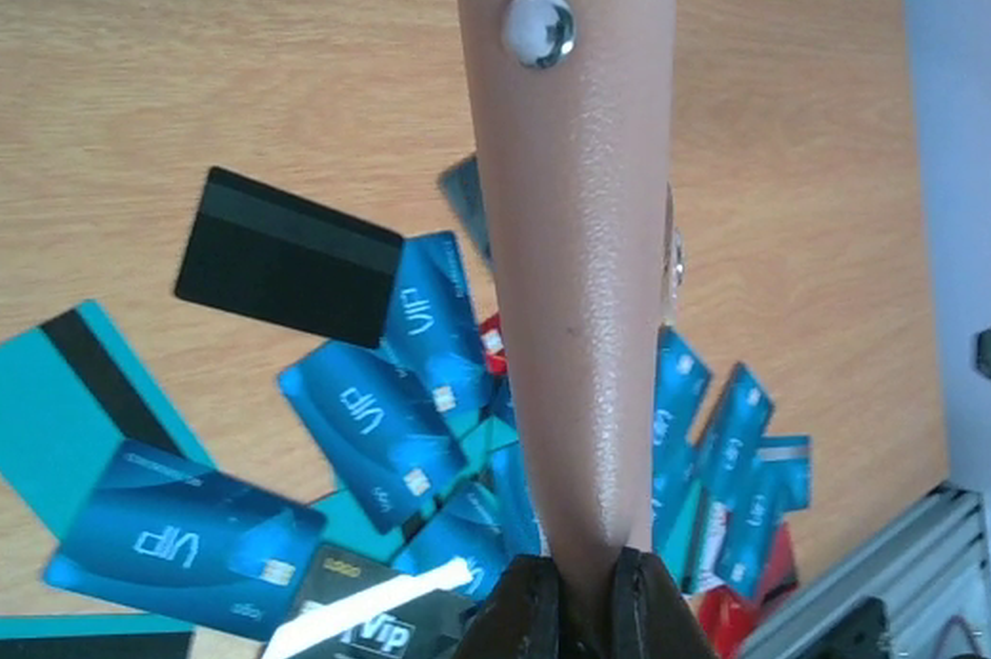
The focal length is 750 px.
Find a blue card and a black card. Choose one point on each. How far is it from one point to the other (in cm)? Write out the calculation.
Blue card: at (172, 538), depth ~ 27.5 cm
Black card: at (277, 258), depth ~ 30.1 cm
Offset across the image ~ 11.0 cm
Depth offset = 30.1 - 27.5 = 2.6 cm
Distance = sqrt(offset across the image**2 + depth offset**2) = sqrt(11.0**2 + 2.6**2) = 11.3 cm
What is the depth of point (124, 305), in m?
0.266
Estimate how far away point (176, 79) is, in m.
0.278
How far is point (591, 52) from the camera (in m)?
0.063
